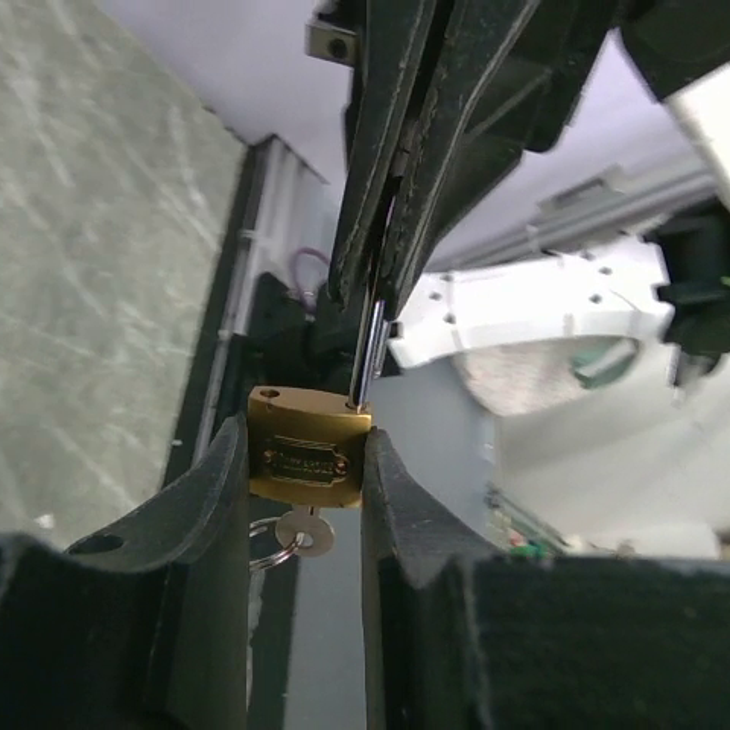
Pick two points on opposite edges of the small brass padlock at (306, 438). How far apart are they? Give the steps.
True span ≈ 2.8 cm
Edge pixels: (299, 503), (312, 391)
Apparent span = √((312 - 299)² + (503 - 391)²) = 113 px
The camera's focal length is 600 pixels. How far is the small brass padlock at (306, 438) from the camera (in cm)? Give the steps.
Distance from the camera = focal length · true span / apparent span = 600 · 2.8 / 113 = 14.9 cm
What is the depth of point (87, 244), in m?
0.441
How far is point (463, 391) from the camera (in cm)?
92.1
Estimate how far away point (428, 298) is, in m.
0.448
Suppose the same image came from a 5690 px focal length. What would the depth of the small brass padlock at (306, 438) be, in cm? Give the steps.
Distance from the camera = focal length · true span / apparent span = 5690 · 2.8 / 113 = 141.0 cm
